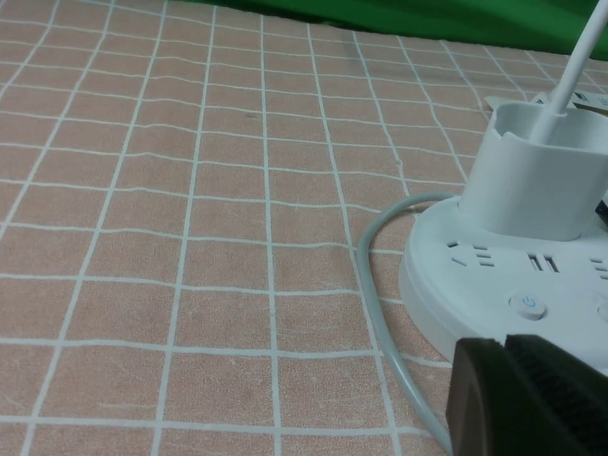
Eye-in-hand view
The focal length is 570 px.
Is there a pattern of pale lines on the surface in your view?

Yes, pale lines cross the surface in a grid.

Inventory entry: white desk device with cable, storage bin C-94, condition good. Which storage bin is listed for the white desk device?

Bin C-94

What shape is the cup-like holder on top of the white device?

It is roughly cylindrical with an open top.

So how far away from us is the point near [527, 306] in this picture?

roughly 274 millimetres

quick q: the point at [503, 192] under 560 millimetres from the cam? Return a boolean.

true

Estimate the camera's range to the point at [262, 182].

roughly 387 millimetres

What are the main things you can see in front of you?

Checked cloth, white device, grey cable, black gripper

